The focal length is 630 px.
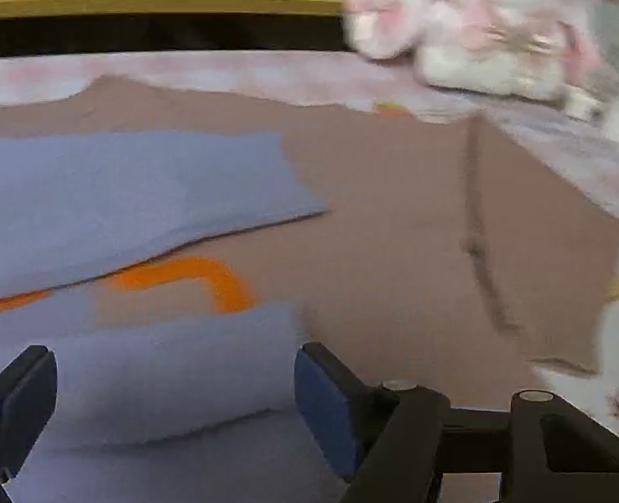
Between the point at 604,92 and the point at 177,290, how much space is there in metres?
0.49

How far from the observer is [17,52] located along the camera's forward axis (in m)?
0.44

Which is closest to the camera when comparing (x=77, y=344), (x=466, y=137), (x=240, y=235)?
(x=77, y=344)

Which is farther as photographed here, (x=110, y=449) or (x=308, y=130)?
(x=308, y=130)

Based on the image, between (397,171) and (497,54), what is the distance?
7.63 inches

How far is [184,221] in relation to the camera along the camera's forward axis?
300 mm

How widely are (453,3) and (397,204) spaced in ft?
0.76

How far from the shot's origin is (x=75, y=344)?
23.4cm

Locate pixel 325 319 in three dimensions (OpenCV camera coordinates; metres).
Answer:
(0.008, 0.031, 0.284)

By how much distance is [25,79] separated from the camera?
393 mm

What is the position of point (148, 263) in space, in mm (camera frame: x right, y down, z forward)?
(-73, 6, 280)

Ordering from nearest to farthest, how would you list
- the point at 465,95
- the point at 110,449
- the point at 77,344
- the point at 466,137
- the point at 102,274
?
the point at 110,449
the point at 77,344
the point at 102,274
the point at 466,137
the point at 465,95

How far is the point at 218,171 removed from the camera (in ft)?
1.11

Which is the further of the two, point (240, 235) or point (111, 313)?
point (240, 235)

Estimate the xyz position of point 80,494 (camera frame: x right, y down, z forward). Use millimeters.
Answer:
(-74, 84, 192)

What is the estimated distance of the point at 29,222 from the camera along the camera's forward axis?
0.905 ft

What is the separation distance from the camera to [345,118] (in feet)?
1.39

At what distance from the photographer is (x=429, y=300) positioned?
30.8 centimetres

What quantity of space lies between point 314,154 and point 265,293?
0.12m

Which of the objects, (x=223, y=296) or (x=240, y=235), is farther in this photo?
(x=240, y=235)

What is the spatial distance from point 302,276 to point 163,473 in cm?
12.5

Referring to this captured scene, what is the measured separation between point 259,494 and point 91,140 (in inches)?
8.86

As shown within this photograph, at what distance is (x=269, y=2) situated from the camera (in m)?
0.51
